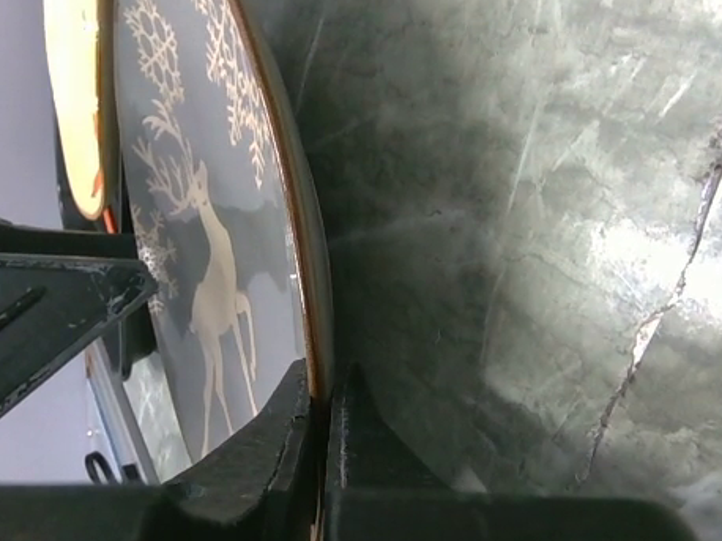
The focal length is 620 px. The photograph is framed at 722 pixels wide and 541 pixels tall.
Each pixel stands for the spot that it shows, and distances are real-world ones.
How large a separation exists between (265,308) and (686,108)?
5.07 inches

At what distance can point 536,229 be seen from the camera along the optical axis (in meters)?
0.116

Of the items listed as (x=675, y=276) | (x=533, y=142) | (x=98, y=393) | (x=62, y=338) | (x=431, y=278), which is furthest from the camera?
(x=98, y=393)

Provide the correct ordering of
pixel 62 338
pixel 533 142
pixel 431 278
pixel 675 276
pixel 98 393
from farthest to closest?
pixel 98 393 → pixel 62 338 → pixel 431 278 → pixel 533 142 → pixel 675 276

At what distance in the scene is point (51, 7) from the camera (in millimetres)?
431

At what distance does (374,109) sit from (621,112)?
7.1 cm

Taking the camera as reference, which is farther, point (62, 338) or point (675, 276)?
point (62, 338)

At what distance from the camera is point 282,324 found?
177 mm

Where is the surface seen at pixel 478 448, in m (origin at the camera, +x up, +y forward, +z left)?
(-0.039, 0.135, -0.026)

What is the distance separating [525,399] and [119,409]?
50.0 centimetres

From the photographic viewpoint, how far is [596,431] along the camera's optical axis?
108 mm

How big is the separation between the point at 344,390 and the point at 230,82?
98mm

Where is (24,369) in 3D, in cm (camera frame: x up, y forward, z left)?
(-3.3, 20.3, 11.3)

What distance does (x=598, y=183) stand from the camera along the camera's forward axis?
0.104 metres

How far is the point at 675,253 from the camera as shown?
0.306ft

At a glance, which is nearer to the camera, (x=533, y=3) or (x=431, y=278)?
(x=533, y=3)

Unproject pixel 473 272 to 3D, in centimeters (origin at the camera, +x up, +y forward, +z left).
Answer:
(0.0, 13.1, -2.4)

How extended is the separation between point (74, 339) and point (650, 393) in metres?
0.180

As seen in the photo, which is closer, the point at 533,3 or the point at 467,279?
the point at 533,3

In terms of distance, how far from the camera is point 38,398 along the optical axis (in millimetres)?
660

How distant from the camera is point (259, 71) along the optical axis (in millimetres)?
118

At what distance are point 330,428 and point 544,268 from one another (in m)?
0.049

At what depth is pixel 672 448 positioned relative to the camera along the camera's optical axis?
96 millimetres
